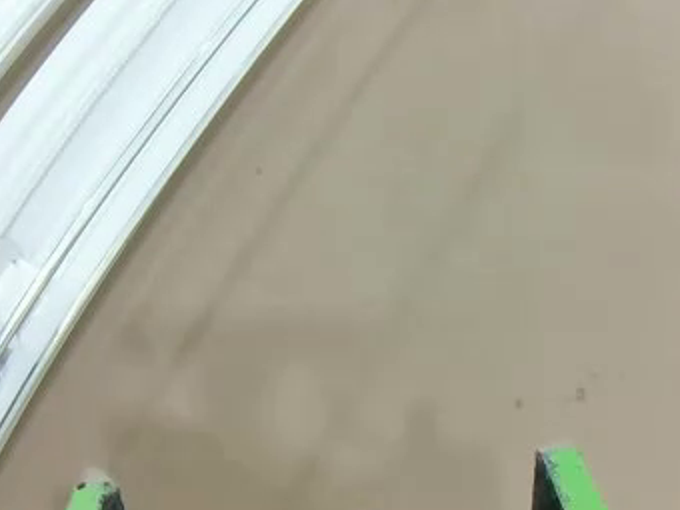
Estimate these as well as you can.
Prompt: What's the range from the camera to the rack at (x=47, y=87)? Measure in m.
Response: Roughly 0.245 m

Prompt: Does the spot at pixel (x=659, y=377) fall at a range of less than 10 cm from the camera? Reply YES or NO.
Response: NO

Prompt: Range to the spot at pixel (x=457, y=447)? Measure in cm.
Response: Roughly 25.5 cm

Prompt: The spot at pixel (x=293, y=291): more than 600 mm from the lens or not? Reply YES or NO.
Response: NO

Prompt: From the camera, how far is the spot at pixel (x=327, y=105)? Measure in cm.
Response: Roughly 27.1 cm

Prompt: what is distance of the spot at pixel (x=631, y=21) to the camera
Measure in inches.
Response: Roughly 11.9 in

